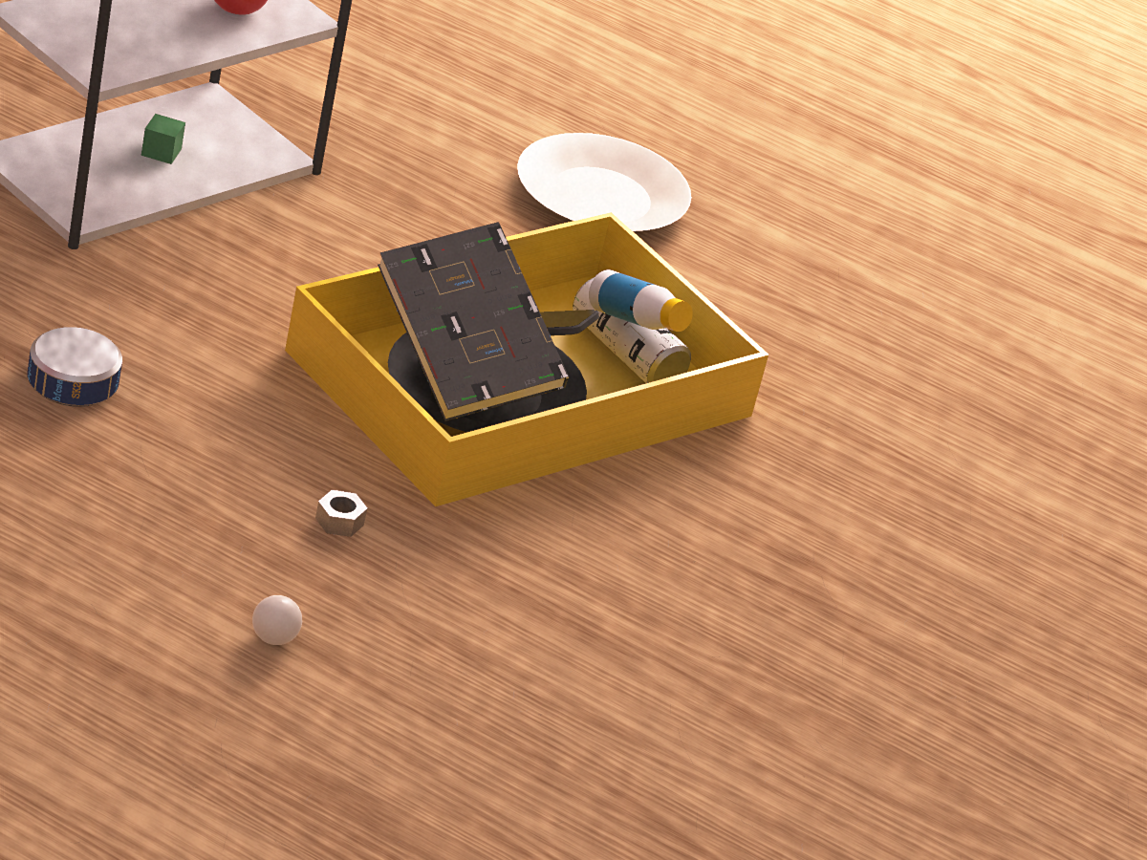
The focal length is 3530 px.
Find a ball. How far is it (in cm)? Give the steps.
Location: (277, 619)
Edge pixels: (252, 620), (301, 620)
Apparent span = 301 - 252 = 49 px
Real span ~ 4.2 cm
Depth = focal length * real span / apparent span = 3530 * 4.2 / 49 = 302.6 cm
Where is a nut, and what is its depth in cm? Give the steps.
Location: (341, 513)
Edge pixels: (317, 509), (364, 517)
Apparent span = sqrt((364 - 317)**2 + (517 - 509)**2) = 48 px
Real span ~ 4.3 cm
Depth = focal length * real span / apparent span = 3530 * 4.3 / 48 = 316.2 cm
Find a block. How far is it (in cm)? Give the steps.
Location: (162, 139)
Edge pixels: (156, 160), (169, 117)
Apparent span = sqrt((169 - 156)**2 + (160 - 117)**2) = 45 px
Real span ~ 4.5 cm
Depth = focal length * real span / apparent span = 3530 * 4.5 / 45 = 353.0 cm
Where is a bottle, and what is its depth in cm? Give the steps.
Location: (638, 302)
Edge pixels: (633, 323), (647, 281)
Apparent span = sqrt((647 - 633)**2 + (323 - 281)**2) = 44 px
Real span ~ 4.2 cm
Depth = focal length * real span / apparent span = 3530 * 4.2 / 44 = 337.0 cm
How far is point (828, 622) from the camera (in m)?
3.211
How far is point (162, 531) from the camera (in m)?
3.128
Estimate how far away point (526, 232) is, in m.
3.499
